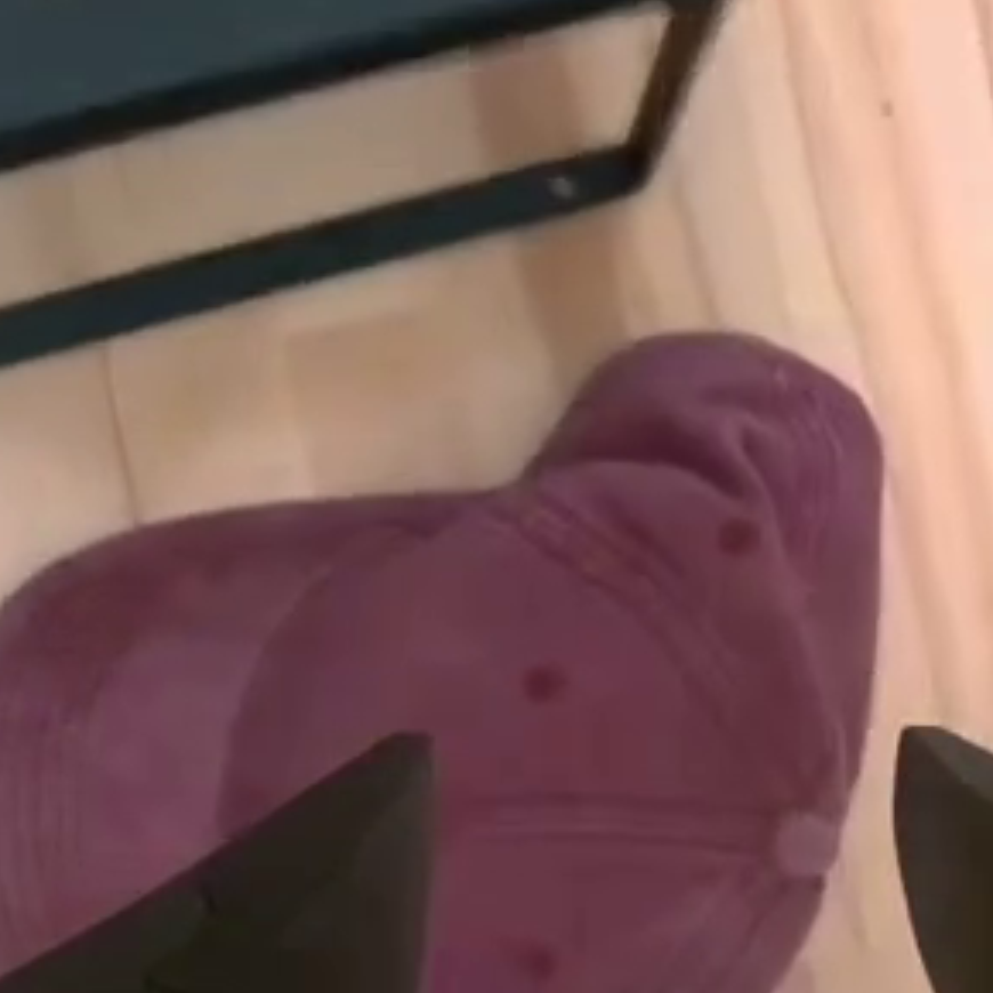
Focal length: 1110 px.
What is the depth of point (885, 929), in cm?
31.4
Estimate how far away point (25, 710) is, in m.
0.266
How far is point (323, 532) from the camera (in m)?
0.280
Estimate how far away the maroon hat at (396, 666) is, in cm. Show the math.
Real size ≈ 20.7 cm
Endpoints: (50, 572), (846, 789)
Apparent size = √((846 - 50)² + (789 - 572)²) = 825 px
Depth = focal length × real size / apparent size = 1110 × 20.7 / 825 = 27.9 cm
